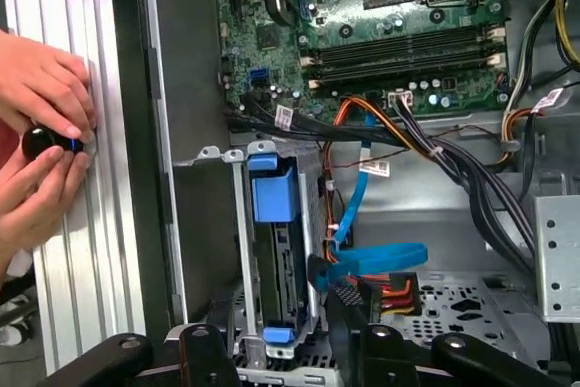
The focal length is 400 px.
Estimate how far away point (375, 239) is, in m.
0.370
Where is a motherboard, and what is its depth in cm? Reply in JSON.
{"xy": [372, 4], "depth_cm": 34.2}
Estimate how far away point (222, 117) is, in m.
0.370
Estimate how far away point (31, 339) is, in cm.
161.1
